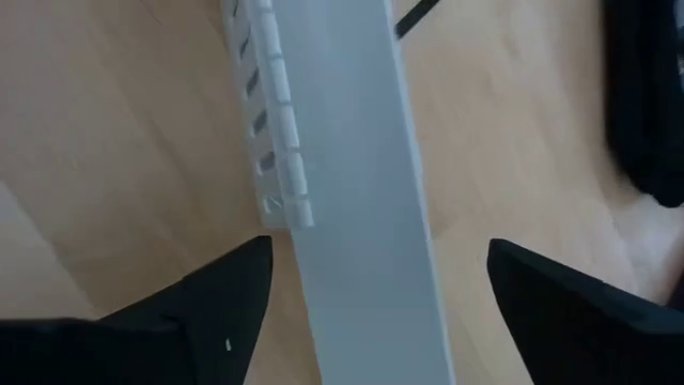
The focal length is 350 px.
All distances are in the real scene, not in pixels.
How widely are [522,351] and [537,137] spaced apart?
19.3cm

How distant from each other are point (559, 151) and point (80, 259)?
0.286 meters

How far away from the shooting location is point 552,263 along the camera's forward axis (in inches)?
3.26

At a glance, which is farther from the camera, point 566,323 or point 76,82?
point 76,82

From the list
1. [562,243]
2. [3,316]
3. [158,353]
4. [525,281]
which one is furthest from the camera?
[562,243]

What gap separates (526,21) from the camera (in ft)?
0.799

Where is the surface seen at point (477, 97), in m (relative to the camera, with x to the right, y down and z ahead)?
(0.082, -0.059, 0.215)

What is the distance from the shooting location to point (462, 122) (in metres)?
0.207

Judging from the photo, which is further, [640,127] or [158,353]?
[640,127]

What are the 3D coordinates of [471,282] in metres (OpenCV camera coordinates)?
(0.074, 0.052, 0.202)

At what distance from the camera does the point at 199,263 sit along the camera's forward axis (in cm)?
13.6

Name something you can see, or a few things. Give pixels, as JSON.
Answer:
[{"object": "cover", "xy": [347, 160]}]

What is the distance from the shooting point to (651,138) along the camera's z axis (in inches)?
10.53

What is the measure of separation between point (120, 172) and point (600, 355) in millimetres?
147

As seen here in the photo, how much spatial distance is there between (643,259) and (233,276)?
0.361 meters

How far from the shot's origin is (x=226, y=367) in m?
0.075

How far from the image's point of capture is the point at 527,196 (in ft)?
0.757

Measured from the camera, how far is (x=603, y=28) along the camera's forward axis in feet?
0.961
